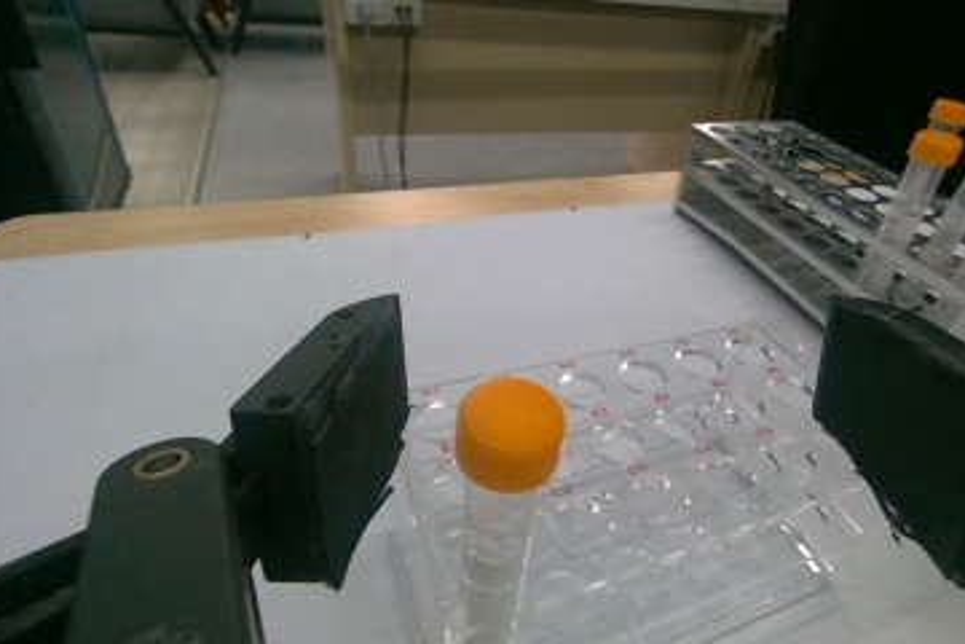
3 cm of clearance, enough for the orange cap at (510, 414)?
(1) No (2) Yes
2
Give me the range from the camera to the orange cap at (510, 414).
(1) 11.0 cm (2) 2.6 cm (3) 5.4 cm
1
